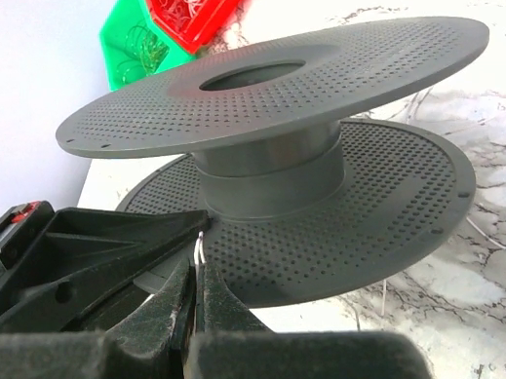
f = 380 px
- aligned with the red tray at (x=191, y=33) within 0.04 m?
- no
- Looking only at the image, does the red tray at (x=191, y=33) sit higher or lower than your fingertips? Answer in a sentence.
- In the image, the red tray at (x=191, y=33) appears higher than the fingertips.
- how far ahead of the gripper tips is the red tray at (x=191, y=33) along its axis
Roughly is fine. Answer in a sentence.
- Measured along the approach axis, the fingertips are short of the red tray at (x=191, y=33) by 0.41 m.
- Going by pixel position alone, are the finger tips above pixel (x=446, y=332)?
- Yes.
